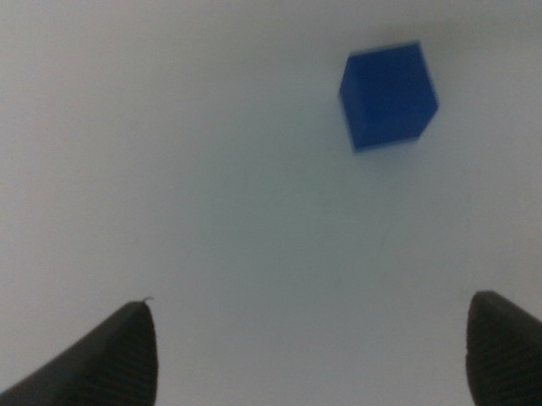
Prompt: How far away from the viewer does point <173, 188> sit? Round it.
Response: ~0.37 m

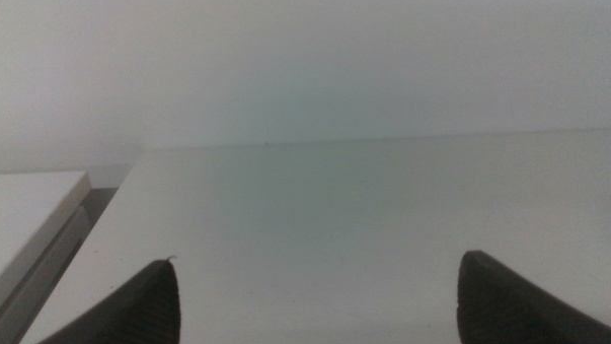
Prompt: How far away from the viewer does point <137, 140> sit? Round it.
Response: ~0.64 m

